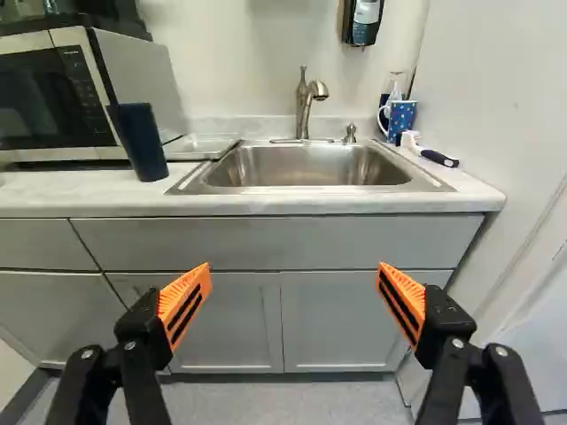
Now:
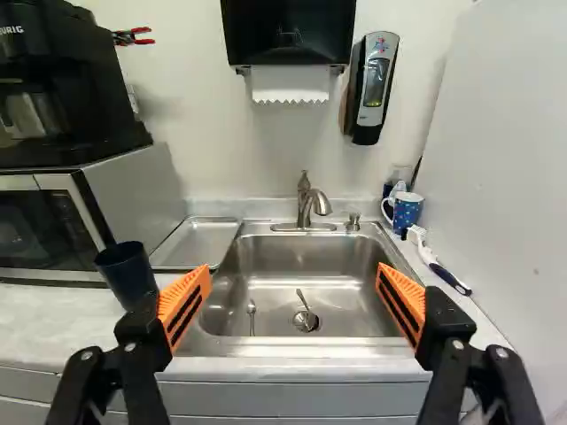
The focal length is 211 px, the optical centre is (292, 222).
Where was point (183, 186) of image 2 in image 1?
[183, 100]
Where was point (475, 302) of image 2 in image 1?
[461, 170]
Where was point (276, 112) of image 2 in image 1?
[274, 13]
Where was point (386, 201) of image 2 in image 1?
[382, 110]
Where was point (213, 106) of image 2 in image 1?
[211, 10]
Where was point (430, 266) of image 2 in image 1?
[421, 154]
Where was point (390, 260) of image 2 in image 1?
[384, 155]
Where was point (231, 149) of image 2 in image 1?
[230, 59]
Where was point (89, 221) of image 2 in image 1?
[98, 82]
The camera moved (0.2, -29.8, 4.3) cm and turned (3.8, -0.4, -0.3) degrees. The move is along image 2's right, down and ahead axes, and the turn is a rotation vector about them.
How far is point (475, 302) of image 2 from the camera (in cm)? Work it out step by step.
In image 1: (461, 170)
Lens distortion: small
Without the rotation = (461, 170) rotated by (-3.8, 0.4, 0.3) degrees = (461, 185)
Parallax in y = 185 - 302 = -117 px
Pixels from centre = 185 - 222 = -37 px
Depth = (focal length * move down - pixels from centre * move ahead) / parallax = (211 * (-29.8) - (-37) * 4.3) / (-117) = (-6287.8 - (-159.1)) / (-117) = -6128.7 / (-117) = 52.4 cm
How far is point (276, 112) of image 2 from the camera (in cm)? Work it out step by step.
In image 1: (274, 13)
Lens distortion: small
Without the rotation = (274, 13) rotated by (-3.8, 0.4, 0.3) degrees = (278, 39)
Parallax in y = 39 - 112 = -73 px
Pixels from centre = 39 - 222 = -183 px
Depth = (focal length * move down - pixels from centre * move ahead) / parallax = (211 * (-29.8) - (-183) * 4.3) / (-73) = (-6287.8 - (-786.9)) / (-73) = -5500.9 / (-73) = 75.4 cm
